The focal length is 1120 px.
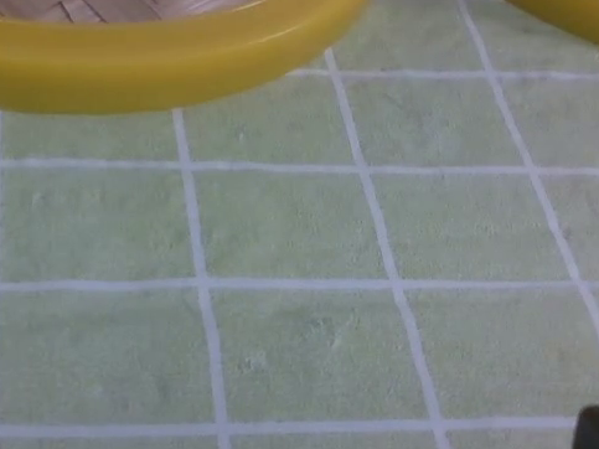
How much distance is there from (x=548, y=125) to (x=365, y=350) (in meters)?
0.11

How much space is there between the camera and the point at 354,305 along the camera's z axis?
0.27 metres

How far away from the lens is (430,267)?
11.01 inches

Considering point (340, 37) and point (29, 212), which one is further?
point (340, 37)

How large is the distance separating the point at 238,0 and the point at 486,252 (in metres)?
0.10

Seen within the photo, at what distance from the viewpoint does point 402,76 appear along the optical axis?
329mm

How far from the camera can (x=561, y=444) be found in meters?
0.25

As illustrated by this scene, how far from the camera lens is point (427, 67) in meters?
0.33

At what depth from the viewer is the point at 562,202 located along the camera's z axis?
30.6cm

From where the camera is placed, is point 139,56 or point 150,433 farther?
point 139,56

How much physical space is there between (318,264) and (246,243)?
0.059 ft

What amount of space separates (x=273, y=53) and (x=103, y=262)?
0.09 meters

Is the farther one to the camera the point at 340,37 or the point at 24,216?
the point at 340,37

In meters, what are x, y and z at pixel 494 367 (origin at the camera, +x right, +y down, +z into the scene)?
(0.044, 0.033, 0.262)

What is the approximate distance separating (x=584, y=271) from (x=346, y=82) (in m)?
0.09

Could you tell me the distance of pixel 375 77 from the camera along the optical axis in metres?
0.33

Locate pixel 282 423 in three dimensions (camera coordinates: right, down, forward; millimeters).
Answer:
(-4, 42, 239)

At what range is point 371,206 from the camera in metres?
0.29

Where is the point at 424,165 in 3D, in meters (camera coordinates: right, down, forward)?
(0.033, -0.016, 0.304)

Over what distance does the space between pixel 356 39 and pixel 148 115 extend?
0.08 m

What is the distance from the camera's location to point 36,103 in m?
0.28
